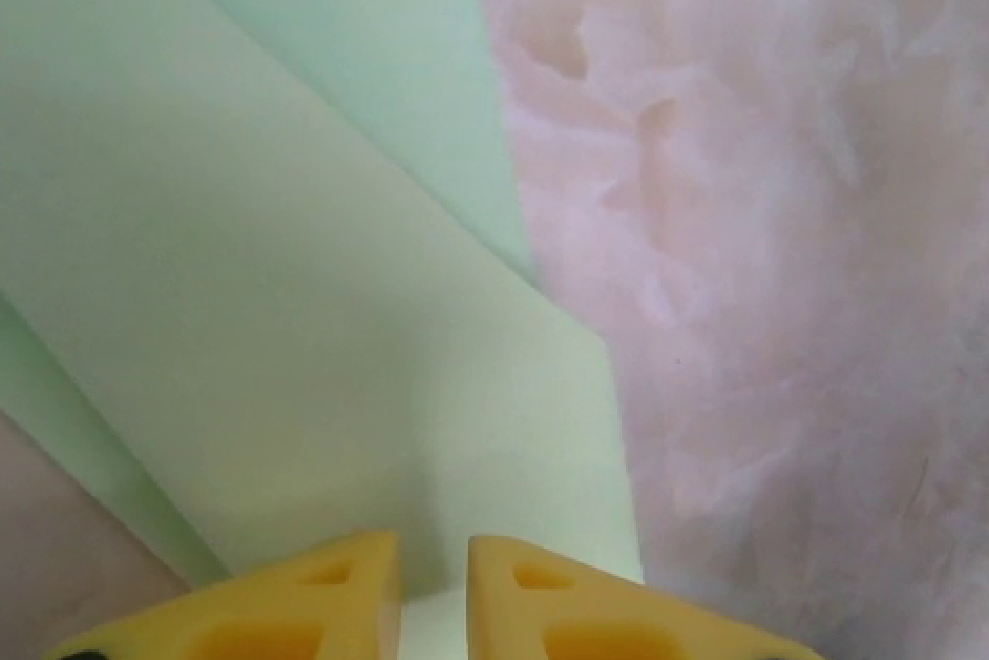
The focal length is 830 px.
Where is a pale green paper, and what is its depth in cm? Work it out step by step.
Location: (320, 362)
Edge pixels: (42, 338), (311, 91)
Apparent size = sqrt((311 - 42)**2 + (338 - 91)**2) = 365 px
Real size ~ 3.5 cm
Distance from the camera = focal length * real size / apparent size = 830 * 3.5 / 365 = 8.0 cm
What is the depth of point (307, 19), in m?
0.09
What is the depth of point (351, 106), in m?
0.09
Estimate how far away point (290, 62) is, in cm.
8.5
